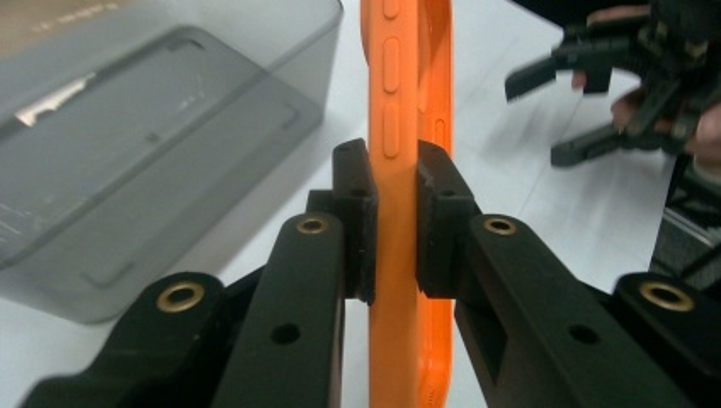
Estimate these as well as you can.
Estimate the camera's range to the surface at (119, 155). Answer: 25.8cm
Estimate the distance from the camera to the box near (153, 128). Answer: 27.3cm
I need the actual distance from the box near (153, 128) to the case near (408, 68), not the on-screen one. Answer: 24.3cm
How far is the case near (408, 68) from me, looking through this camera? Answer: 9.7cm
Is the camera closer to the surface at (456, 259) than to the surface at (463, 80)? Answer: Yes
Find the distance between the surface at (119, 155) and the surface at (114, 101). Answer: 5.2cm
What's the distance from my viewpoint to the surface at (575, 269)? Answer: 28.4cm
